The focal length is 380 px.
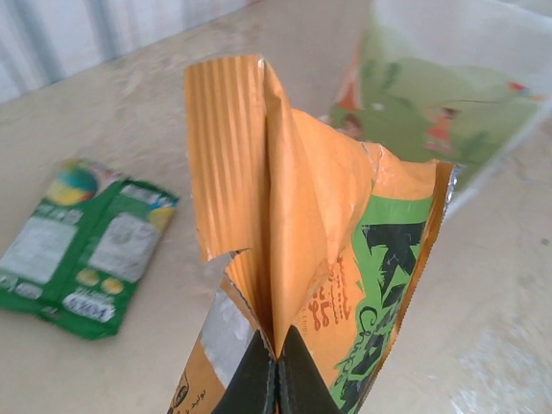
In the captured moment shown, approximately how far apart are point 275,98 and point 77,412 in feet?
1.138

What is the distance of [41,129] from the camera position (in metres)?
0.446

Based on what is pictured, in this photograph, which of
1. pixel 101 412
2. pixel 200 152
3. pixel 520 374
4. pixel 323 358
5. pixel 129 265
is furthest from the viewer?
pixel 520 374

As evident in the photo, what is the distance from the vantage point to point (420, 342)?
0.386 meters

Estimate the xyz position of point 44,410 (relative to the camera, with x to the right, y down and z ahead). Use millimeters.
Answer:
(-194, 171, 305)

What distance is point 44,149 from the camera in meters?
0.432

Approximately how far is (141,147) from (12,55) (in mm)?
177

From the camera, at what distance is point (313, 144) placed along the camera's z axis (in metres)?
0.090

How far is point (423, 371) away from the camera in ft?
1.218

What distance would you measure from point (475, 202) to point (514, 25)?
0.289 meters

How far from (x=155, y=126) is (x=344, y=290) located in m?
0.408

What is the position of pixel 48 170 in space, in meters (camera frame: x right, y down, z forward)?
(-0.259, -0.041, 0.419)

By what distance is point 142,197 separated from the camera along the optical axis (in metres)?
0.393

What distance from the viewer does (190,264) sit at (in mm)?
390

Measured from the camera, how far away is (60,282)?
1.109 ft

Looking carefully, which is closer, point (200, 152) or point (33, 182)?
point (200, 152)

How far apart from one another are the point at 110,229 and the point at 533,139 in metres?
0.607

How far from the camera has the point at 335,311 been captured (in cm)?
12.6

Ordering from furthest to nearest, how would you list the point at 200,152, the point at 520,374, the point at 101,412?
the point at 520,374
the point at 101,412
the point at 200,152

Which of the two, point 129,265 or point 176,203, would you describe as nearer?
point 129,265

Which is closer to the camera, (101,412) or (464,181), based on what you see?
(101,412)

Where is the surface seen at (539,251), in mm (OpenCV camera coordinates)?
(331, 56, 469)

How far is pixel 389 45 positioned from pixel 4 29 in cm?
40.8
